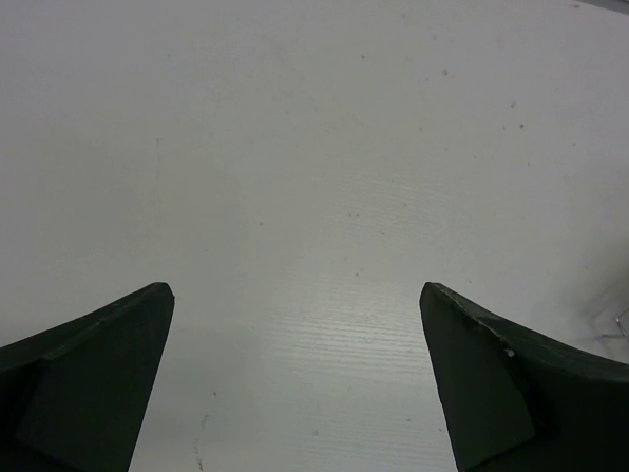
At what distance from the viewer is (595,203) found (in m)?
0.47

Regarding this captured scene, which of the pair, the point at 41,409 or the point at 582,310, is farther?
the point at 582,310

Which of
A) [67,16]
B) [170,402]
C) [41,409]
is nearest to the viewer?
[41,409]

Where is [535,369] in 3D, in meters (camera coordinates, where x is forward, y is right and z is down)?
(0.073, 0.040, 0.024)

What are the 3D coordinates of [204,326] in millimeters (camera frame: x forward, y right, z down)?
(346, -93, 77)

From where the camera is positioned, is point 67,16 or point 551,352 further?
point 67,16

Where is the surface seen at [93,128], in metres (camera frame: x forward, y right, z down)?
(0.370, -0.200, -0.097)

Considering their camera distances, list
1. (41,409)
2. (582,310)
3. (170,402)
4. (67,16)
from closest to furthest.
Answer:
(41,409) → (170,402) → (67,16) → (582,310)

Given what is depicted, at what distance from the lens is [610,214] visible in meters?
0.47

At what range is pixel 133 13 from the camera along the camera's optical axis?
0.41 m

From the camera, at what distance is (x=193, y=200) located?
0.37m

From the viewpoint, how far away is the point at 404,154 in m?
0.43

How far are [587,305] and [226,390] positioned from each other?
1.232ft

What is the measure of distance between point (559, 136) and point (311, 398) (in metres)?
0.41

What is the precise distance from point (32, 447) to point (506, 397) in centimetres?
9.3

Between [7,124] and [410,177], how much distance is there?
0.37 meters

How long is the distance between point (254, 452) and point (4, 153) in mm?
330

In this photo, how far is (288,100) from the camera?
1.370ft

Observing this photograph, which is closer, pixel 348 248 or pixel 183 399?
pixel 183 399

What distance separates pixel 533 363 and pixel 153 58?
1.400ft

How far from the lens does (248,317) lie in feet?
1.17

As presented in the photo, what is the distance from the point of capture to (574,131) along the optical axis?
48.7 centimetres

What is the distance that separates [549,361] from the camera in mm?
76
